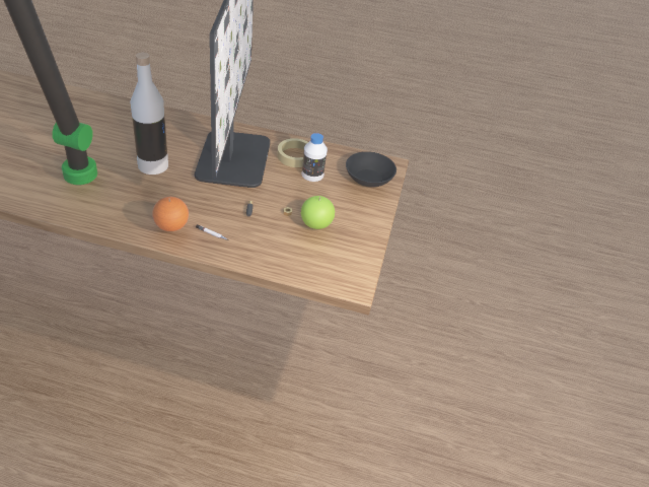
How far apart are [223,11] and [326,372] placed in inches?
44.36

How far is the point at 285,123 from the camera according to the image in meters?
2.910

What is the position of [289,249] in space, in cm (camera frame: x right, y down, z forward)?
(-7.9, 1.2, 144.2)

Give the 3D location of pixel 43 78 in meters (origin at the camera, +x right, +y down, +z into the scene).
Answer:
(-0.580, -0.340, 1.298)

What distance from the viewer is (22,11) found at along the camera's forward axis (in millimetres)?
1168

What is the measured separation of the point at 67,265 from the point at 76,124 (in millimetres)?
860

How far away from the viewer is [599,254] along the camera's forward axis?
2.481 metres

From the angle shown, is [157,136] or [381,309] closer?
[157,136]

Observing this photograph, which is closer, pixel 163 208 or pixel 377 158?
pixel 163 208

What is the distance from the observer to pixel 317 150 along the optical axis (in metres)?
1.571

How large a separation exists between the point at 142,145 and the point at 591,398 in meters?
1.501

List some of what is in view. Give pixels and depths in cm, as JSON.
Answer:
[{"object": "bottle", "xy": [148, 121], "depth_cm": 147.7}, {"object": "bowl", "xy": [370, 168], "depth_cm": 168.0}, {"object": "monitor", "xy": [225, 96], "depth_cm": 136.9}]

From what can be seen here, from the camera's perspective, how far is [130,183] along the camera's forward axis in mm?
1550

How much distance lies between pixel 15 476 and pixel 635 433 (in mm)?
1719

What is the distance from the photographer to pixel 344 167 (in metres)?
1.682

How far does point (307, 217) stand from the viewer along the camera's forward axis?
1459 millimetres

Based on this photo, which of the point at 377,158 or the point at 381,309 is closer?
the point at 377,158

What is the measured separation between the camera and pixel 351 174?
160.1 centimetres
